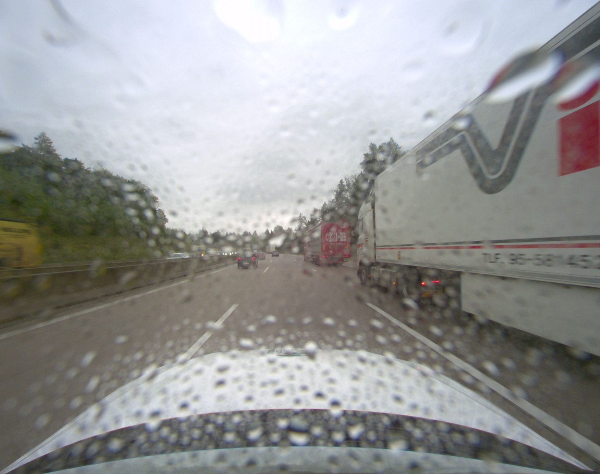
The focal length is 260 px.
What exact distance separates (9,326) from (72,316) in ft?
3.56

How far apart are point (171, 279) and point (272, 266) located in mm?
12435

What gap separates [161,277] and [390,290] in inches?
481

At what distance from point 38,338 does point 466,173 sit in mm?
8339

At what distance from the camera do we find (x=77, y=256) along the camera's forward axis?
3669 cm

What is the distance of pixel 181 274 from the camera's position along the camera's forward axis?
16.3 meters

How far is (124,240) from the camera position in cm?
5754

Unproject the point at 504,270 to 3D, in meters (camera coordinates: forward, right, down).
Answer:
(4.02, 2.97, 0.49)

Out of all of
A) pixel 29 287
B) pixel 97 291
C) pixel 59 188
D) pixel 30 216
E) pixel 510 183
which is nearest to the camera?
pixel 510 183

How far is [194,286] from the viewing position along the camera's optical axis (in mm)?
11628

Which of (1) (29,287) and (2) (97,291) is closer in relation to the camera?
(1) (29,287)

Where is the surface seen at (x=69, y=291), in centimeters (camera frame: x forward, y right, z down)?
(766, -712, 166)

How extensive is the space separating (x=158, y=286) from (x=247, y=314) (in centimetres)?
798

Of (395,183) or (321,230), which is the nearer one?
(395,183)

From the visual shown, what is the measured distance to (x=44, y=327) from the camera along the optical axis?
5246 mm

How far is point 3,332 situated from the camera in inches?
196

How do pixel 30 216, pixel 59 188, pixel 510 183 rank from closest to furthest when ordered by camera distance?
1. pixel 510 183
2. pixel 30 216
3. pixel 59 188

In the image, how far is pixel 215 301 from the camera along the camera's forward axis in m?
8.02

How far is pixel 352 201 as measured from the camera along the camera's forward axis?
22542mm

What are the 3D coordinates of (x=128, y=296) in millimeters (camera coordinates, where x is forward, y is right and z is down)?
(9171, -6273, 2151)

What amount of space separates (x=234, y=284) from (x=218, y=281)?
5.42 feet

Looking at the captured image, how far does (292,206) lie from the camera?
74.2 ft

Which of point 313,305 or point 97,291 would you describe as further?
point 97,291
